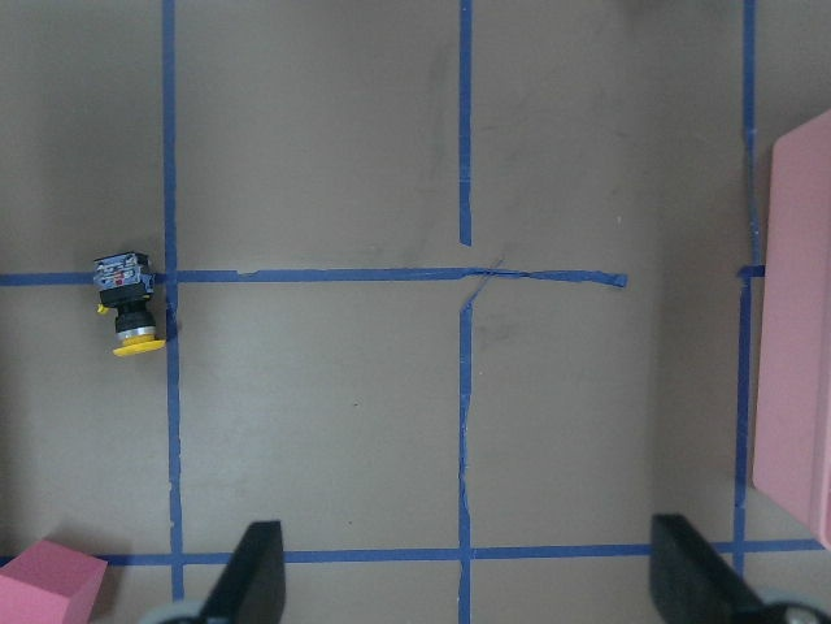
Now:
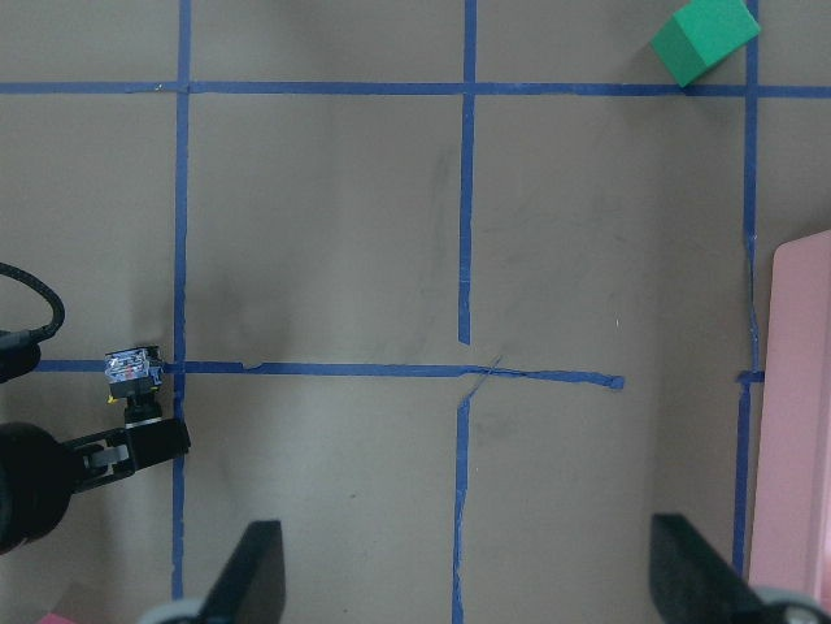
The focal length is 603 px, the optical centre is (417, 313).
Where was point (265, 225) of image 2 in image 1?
[257, 127]
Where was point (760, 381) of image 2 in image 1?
[760, 275]
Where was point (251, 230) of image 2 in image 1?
[242, 132]
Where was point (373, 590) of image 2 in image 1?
[378, 500]
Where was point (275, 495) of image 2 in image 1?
[276, 406]
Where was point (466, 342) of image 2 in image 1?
[467, 243]
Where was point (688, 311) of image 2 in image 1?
[689, 207]
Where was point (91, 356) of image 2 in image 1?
[81, 268]
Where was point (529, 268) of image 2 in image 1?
[529, 166]
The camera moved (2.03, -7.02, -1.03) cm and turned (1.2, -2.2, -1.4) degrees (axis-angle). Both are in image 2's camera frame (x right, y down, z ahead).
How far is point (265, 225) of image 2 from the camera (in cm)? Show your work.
Same point in image 1: (257, 127)
Lens distortion: small
Without the rotation = (257, 127) rotated by (-1.2, 2.2, 1.4) degrees = (287, 139)
Disparity in y = 139 - 225 = -86 px
Pixels from centre = 139 - 313 = -174 px
Depth = (focal length · move down - pixels from centre · move ahead) / disparity = (603 · (-7.02) - (-174) · (-1.03)) / (-86) = (-4233.06 - 179.22) / (-86) = -4412.28 / (-86) = 51.3 cm
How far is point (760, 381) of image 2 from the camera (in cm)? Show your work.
Same point in image 1: (760, 275)
Lens distortion: small
Without the rotation = (760, 275) rotated by (-1.2, 2.2, 1.4) degrees = (792, 296)
Disparity in y = 296 - 381 = -85 px
Pixels from centre = 296 - 313 = -17 px
Depth = (focal length · move down - pixels from centre · move ahead) / disparity = (603 · (-7.02) - (-17) · (-1.03)) / (-85) = (-4233.06 - 17.51) / (-85) = -4250.57 / (-85) = 50.0 cm
